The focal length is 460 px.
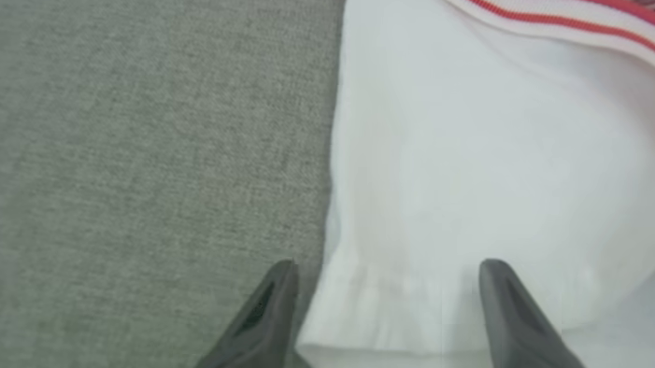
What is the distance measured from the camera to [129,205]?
113mm

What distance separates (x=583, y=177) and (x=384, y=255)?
2.54 inches

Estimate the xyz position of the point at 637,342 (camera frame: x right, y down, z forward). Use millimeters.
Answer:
(80, 40, 102)

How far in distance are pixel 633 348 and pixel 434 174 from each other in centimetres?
6.9

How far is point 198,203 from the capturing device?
0.376ft

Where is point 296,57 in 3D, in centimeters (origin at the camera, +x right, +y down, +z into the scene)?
(-0.9, -3.8, 14.6)

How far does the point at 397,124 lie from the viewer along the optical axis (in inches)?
5.12

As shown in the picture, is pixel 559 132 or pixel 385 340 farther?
pixel 559 132

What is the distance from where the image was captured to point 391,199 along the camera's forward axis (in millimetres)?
118

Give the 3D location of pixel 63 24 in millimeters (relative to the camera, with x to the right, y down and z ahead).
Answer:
(-75, -45, 144)

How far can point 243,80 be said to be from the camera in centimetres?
13.8

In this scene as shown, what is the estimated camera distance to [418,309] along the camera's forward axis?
0.333 feet

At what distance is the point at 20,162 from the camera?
4.58 inches

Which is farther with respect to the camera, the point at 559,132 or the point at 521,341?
the point at 559,132

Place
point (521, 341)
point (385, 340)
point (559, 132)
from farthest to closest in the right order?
point (559, 132), point (385, 340), point (521, 341)

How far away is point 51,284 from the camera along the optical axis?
10.1 centimetres

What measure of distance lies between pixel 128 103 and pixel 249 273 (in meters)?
0.058

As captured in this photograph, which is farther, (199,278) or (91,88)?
(91,88)

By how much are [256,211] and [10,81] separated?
0.074m

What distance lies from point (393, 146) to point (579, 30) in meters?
0.065

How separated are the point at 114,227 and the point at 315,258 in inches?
1.83

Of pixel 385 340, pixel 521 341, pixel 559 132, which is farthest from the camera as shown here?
pixel 559 132

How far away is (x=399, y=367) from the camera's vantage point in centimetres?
9.7
